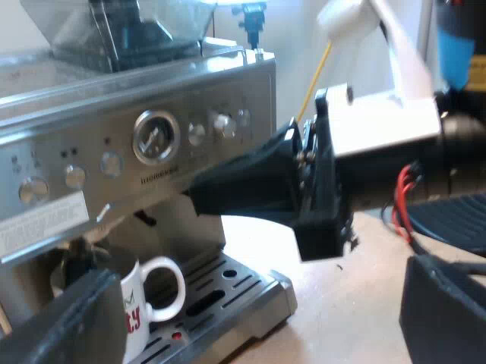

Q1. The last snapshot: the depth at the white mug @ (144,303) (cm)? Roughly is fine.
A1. roughly 46 centimeters

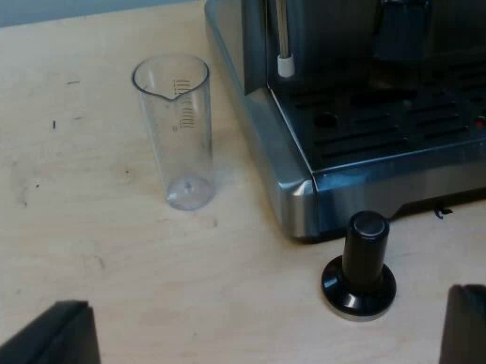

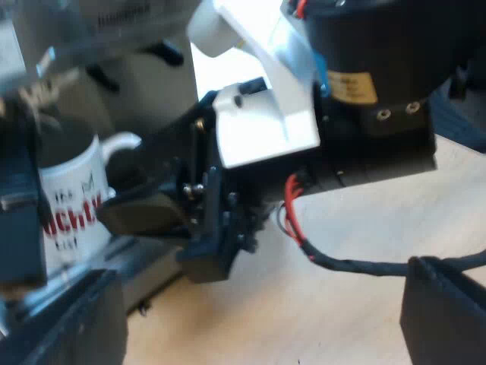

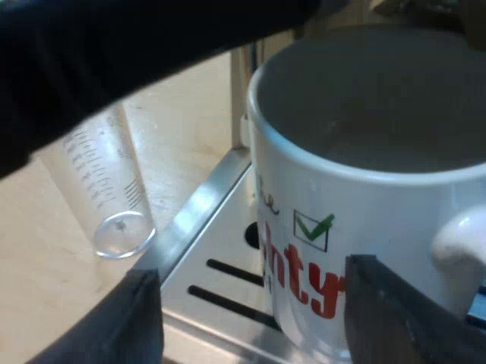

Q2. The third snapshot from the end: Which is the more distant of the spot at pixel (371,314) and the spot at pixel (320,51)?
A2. the spot at pixel (320,51)

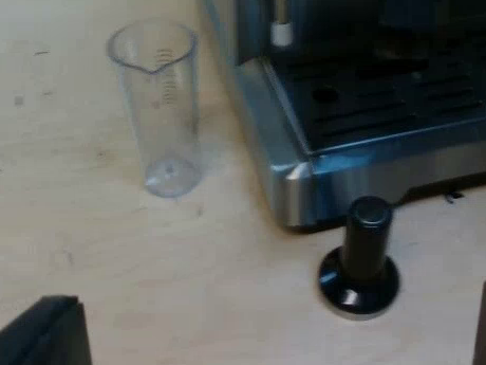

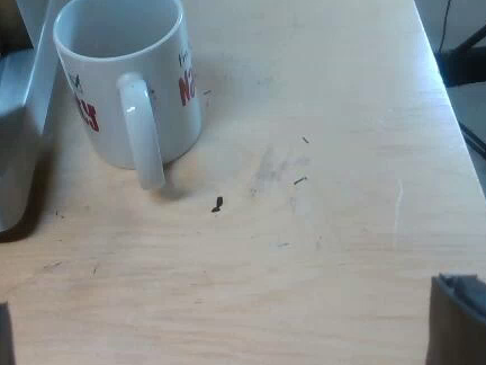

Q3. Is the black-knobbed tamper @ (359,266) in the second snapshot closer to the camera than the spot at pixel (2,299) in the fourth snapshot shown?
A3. no

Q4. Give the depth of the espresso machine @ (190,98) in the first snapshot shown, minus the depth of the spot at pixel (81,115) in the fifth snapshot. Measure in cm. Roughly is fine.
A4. -12 centimeters

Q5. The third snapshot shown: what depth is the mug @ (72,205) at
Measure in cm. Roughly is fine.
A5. roughly 35 centimeters

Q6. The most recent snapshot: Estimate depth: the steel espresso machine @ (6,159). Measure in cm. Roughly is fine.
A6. roughly 41 centimeters

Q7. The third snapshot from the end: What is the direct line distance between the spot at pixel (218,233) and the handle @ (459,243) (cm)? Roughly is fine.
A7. roughly 13 centimeters

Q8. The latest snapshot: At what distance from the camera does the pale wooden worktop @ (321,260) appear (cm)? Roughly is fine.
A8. roughly 41 centimeters

